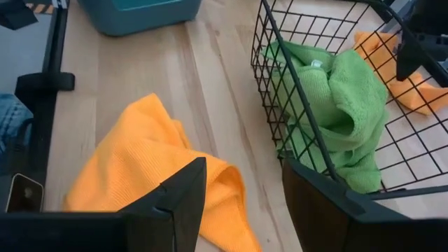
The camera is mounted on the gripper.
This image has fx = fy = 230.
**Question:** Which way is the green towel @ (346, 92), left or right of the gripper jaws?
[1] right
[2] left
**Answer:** 1

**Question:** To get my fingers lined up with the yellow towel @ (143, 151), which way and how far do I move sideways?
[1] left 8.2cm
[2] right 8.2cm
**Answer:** 1

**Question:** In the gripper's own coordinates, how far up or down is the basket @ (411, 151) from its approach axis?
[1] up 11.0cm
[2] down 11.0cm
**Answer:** 2

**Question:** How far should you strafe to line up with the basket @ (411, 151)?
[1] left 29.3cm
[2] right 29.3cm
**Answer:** 2

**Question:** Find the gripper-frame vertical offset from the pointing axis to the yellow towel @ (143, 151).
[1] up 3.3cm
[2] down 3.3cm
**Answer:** 2

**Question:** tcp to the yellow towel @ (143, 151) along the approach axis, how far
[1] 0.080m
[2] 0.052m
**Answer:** 1

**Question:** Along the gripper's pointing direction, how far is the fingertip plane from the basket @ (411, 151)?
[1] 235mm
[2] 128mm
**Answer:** 1

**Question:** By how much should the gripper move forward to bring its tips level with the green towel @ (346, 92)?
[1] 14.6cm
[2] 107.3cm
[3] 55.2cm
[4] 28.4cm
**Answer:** 1

